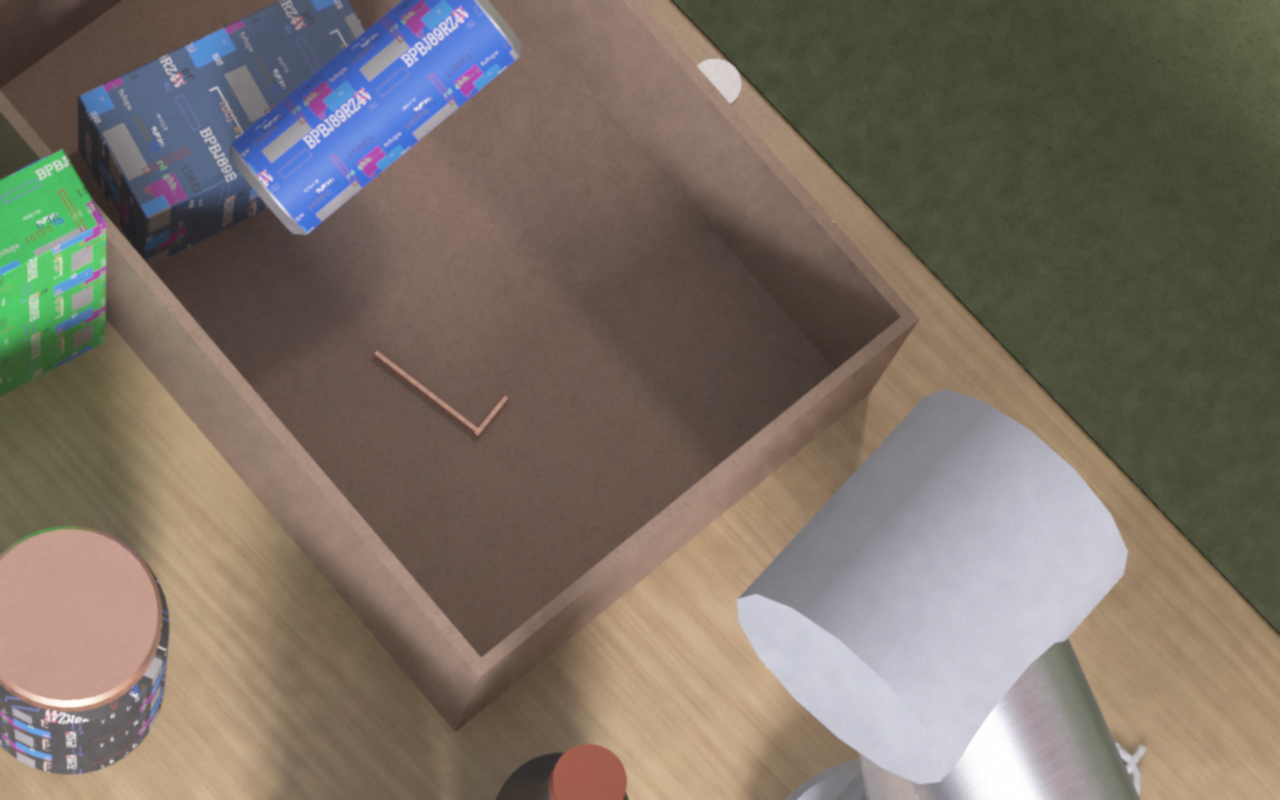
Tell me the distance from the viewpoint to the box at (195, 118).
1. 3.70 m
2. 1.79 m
2. 1.79 m
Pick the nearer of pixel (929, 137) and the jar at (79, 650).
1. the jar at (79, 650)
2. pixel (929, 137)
1. the jar at (79, 650)
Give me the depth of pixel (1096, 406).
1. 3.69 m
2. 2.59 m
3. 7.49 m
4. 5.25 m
2. 2.59 m
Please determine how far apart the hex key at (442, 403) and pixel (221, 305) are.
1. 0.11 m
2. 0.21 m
1. 0.11 m
